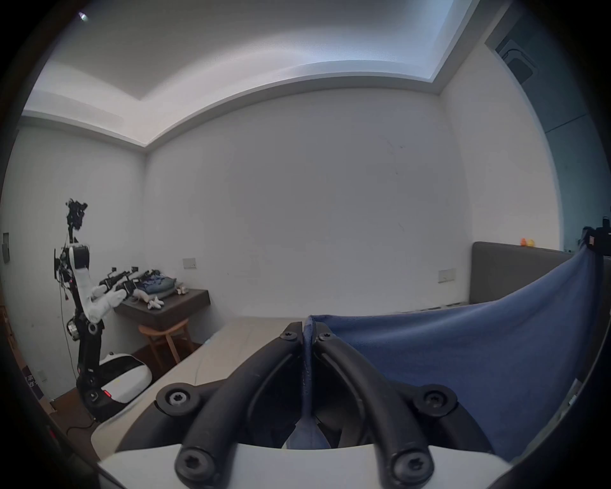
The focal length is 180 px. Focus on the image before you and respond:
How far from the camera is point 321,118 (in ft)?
3.883

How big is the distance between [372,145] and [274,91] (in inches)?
36.48

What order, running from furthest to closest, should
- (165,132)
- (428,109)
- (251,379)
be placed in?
(165,132) > (428,109) > (251,379)

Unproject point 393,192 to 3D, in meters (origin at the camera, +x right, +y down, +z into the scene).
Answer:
(0.622, -0.377, 1.152)

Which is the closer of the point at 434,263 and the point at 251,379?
the point at 251,379

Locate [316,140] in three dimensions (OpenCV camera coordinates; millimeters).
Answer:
(81, -780, 1204)

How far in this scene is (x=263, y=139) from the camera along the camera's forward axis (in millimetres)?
1260

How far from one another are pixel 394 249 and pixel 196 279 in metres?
1.674

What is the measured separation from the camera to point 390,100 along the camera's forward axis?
1081 mm

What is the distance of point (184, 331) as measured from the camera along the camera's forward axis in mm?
1233

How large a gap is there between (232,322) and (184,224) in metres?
0.969

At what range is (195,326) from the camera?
4.992 feet

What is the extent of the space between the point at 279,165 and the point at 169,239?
1294mm

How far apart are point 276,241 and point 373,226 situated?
0.703 metres

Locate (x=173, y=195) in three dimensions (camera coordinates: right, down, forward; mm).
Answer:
(-1301, -492, 1429)

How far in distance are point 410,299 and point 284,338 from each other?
1.403 meters

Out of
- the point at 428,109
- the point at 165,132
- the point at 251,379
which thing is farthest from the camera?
the point at 165,132

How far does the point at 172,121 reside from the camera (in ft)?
4.237

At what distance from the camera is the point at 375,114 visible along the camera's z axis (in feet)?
3.662

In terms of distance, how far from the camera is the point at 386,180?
1.154 meters

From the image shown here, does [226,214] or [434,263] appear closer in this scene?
[434,263]

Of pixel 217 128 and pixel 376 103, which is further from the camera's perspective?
pixel 217 128

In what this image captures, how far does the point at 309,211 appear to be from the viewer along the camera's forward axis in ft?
4.110
